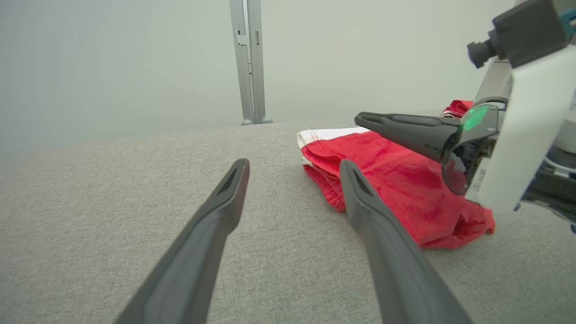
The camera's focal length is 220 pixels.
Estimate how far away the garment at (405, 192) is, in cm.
21.7
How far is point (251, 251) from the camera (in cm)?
19.1
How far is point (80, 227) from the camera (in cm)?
21.1
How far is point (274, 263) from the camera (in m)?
0.18
